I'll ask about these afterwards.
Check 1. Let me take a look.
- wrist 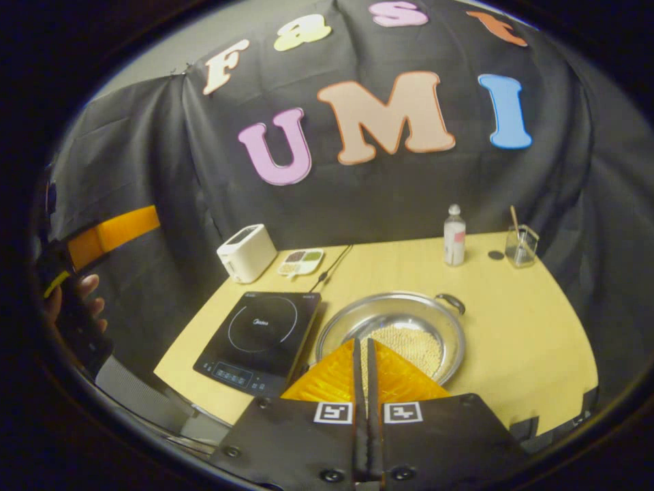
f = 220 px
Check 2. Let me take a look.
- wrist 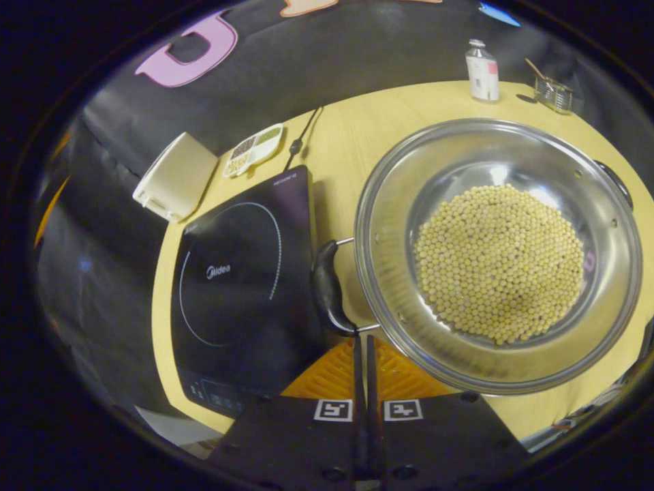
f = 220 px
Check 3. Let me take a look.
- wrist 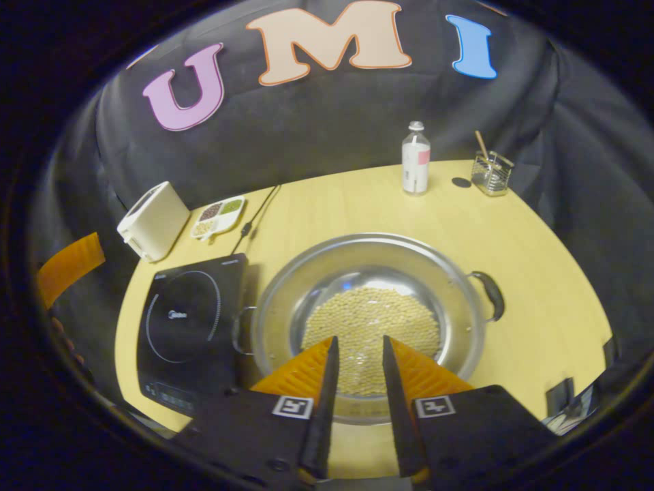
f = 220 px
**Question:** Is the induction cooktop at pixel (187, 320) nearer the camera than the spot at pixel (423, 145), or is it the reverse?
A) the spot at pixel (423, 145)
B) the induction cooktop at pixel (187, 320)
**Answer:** B

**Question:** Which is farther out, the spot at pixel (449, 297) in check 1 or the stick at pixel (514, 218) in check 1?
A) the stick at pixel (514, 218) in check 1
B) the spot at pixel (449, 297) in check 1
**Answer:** A

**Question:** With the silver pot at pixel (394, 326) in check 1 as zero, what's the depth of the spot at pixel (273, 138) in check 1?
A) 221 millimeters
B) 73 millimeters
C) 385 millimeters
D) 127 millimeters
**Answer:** A

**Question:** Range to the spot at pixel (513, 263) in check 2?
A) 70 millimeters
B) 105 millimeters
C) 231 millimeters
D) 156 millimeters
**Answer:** D

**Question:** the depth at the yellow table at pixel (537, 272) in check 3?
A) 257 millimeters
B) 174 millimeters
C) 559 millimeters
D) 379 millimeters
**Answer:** A

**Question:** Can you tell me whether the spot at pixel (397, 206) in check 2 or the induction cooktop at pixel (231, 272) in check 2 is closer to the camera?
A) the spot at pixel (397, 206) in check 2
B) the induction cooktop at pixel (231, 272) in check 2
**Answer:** A

